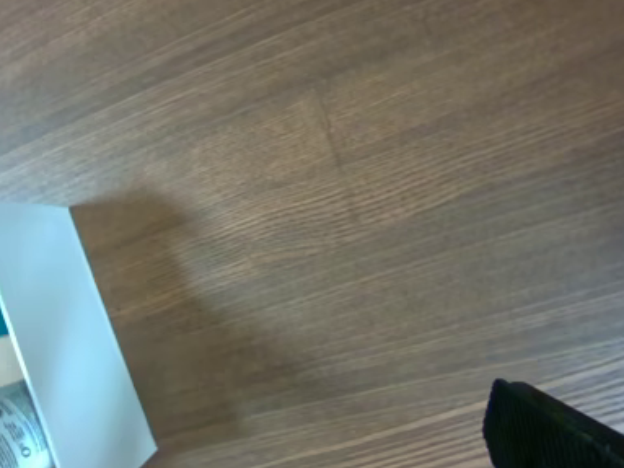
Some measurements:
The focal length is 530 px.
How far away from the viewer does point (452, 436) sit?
0.34 m
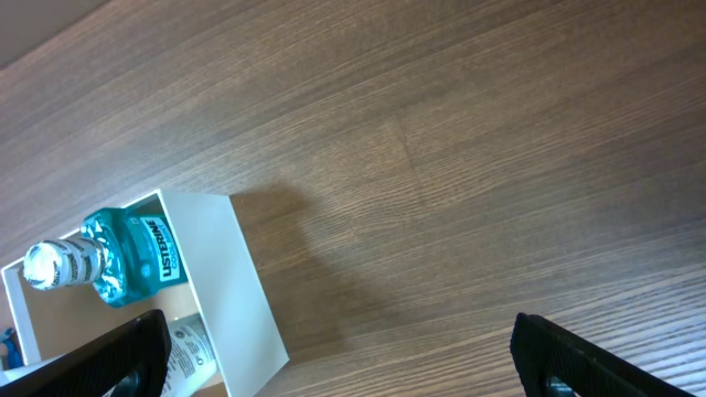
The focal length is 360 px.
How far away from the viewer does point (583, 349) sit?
0.07 m
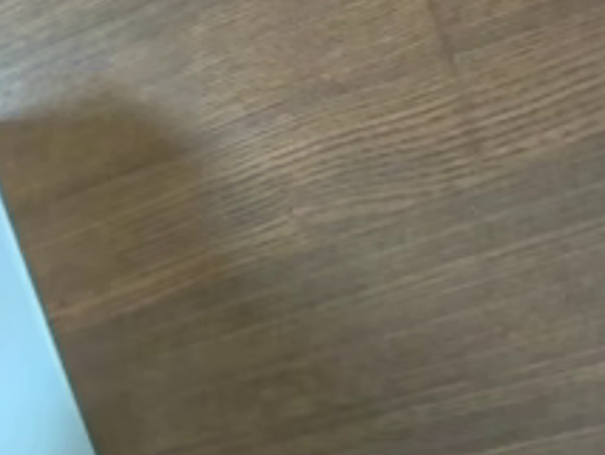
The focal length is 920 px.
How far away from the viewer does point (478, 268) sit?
0.34 m
